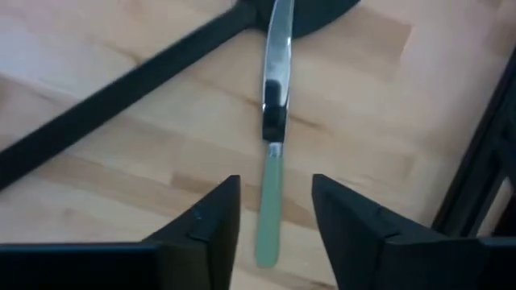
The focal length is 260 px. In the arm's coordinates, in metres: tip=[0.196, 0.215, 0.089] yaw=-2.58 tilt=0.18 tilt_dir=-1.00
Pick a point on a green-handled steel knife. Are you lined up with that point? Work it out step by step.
Green-handled steel knife: pixel (272, 145)
Going straight down, the gripper lands at: (271, 144)
Gap right in the image ~ 0.001 m
Gap up in the image ~ -0.001 m
Image right, in the arm's axes = (cos(yaw), sin(yaw)) = (cos(-2.58), sin(-2.58)) = (-0.846, -0.533)
Image up, in the arm's axes = (-sin(yaw), cos(yaw)) = (0.533, -0.846)
Move = gap right * image right + gap up * image up = 0.001 * (-0.846, -0.533) + (-0.001) * (0.533, -0.846) = (-0.001, 0.000) m
Target = tip + move = (0.196, 0.215) + (-0.001, 0.000) = (0.195, 0.215) m
Distance to move = sqrt((-0.001)**2 + 0.000**2) = 0.001 m
Lined up (within 0.02 m)? 0.001 < 0.02, so yes
